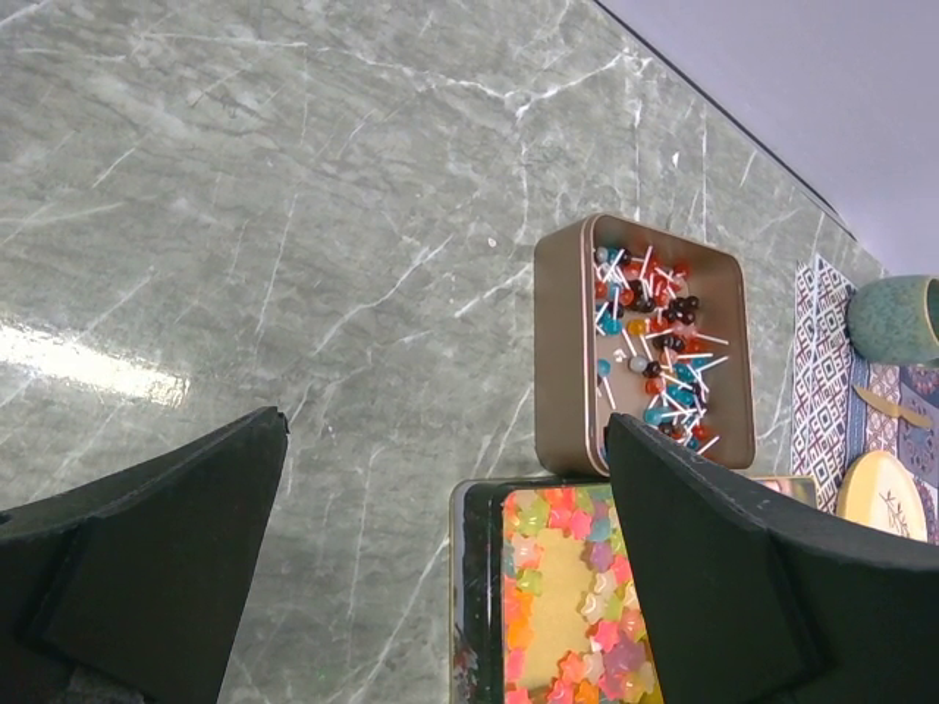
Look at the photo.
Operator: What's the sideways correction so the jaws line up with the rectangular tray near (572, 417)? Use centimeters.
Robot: right: 7.5
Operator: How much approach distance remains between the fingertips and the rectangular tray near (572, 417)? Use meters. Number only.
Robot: 0.133
